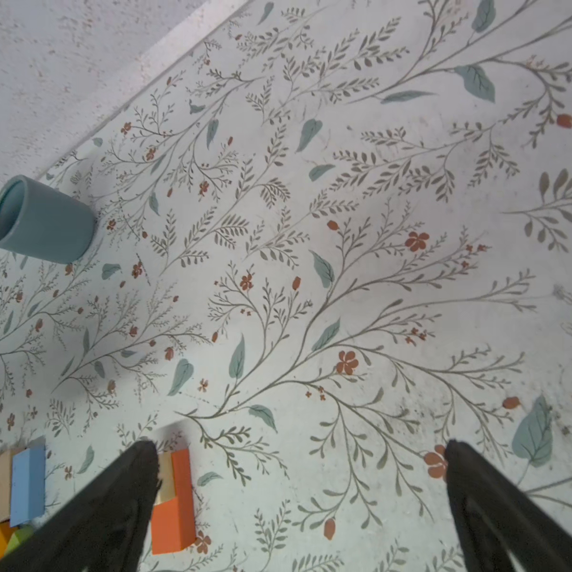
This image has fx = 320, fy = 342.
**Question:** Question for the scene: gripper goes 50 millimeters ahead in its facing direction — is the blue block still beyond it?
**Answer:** Yes

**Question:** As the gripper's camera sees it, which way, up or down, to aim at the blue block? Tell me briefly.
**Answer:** Direction: down.

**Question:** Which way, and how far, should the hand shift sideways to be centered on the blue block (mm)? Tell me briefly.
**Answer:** 263 millimeters to the left, approximately.

